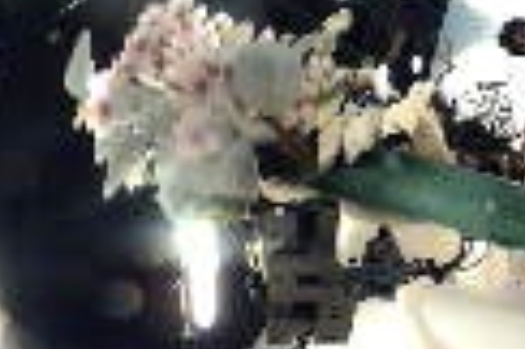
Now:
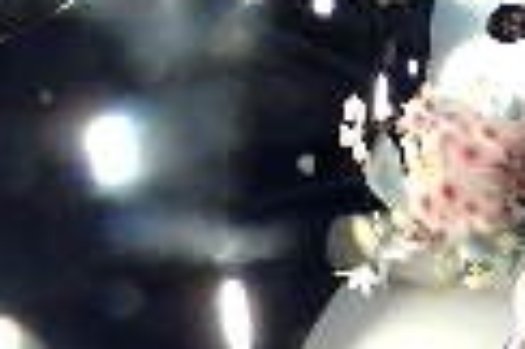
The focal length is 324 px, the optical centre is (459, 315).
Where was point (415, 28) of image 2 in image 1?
[425, 25]
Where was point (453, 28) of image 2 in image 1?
[465, 31]
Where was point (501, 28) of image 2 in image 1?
[511, 40]
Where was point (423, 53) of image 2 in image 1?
[430, 52]
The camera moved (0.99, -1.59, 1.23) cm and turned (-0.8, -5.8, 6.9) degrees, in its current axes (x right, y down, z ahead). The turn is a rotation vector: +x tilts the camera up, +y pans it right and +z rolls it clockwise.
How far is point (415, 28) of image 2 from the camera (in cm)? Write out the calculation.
Match in image 1: (425, 25)
Lens distortion: too large to triangulate
Depth ≈ 377.7 cm
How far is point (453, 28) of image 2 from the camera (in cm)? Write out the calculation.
Match in image 1: (465, 31)
Lens distortion: too large to triangulate
Depth ≈ 376.8 cm
